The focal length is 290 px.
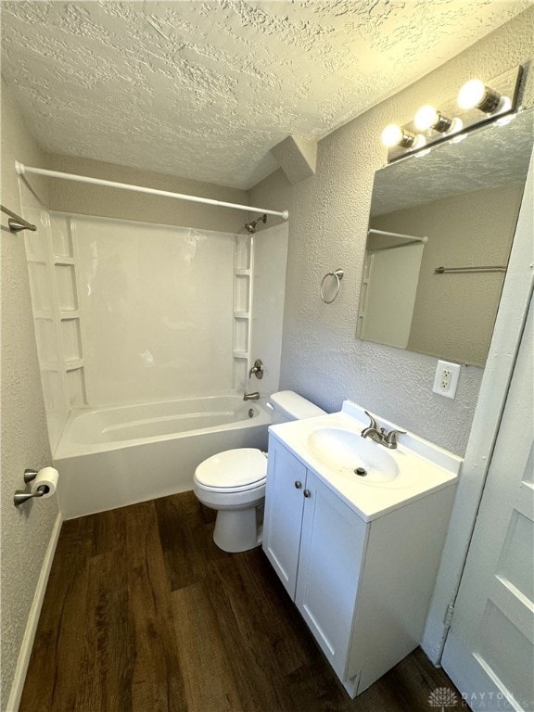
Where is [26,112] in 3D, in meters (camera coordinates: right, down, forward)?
(-1.22, -1.23, 1.47)

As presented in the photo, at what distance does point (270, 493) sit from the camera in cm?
140

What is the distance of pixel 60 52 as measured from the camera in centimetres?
105

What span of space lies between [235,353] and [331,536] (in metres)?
2.07

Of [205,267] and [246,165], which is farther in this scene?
[205,267]

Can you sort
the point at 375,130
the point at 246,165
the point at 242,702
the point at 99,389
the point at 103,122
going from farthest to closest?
the point at 99,389, the point at 246,165, the point at 103,122, the point at 375,130, the point at 242,702

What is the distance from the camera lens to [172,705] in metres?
1.00

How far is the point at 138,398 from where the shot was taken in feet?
8.63

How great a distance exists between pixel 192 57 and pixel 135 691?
2297 millimetres

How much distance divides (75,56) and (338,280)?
1.40m

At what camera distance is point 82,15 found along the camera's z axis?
90 centimetres

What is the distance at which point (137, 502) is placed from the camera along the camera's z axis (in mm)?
1967

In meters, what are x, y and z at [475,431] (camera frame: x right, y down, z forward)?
(0.71, 0.26, 0.98)

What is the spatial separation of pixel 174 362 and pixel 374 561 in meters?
2.24

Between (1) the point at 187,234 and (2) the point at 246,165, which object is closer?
(2) the point at 246,165

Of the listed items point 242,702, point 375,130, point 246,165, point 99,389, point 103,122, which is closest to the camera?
point 242,702

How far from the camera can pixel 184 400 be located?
108 inches

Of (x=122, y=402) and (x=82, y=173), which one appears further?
(x=122, y=402)

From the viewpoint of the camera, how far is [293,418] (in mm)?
1659

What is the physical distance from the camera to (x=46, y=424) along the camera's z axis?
1.59m

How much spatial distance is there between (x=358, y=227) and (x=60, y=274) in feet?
7.07

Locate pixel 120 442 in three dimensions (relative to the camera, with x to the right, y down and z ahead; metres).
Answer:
(-0.96, 0.57, 1.89)

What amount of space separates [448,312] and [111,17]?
1461 mm
